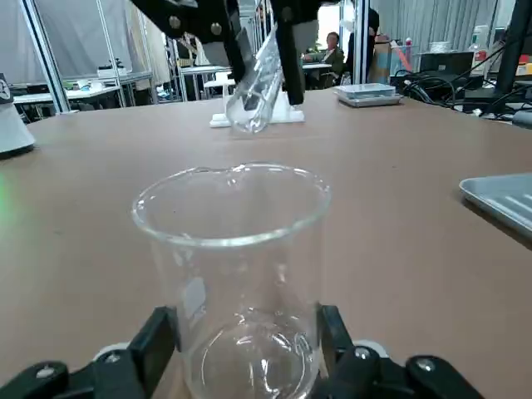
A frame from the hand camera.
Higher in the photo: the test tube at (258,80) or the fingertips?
The test tube at (258,80).

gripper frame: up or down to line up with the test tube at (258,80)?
up

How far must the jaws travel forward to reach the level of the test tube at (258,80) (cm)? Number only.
9.9

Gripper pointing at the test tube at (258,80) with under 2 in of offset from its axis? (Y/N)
N.

